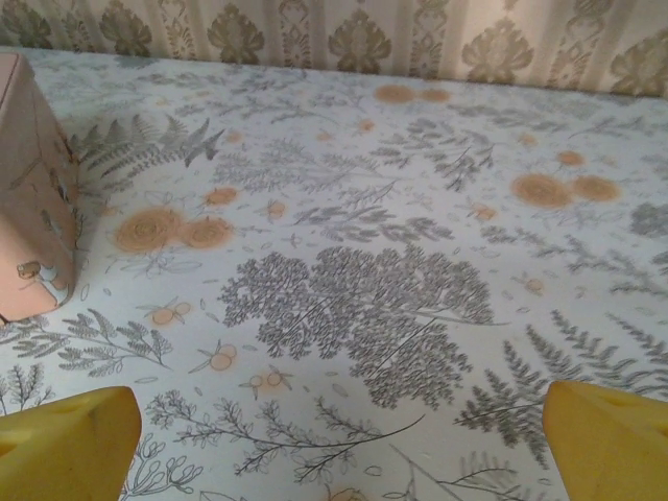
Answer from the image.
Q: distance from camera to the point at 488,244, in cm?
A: 26.4 centimetres
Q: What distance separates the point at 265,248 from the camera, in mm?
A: 265 millimetres
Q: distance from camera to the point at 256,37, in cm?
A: 45.1 centimetres
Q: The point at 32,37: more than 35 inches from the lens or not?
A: No
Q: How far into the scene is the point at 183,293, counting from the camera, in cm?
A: 24.1 centimetres
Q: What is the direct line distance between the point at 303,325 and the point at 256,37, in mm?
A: 366 millimetres
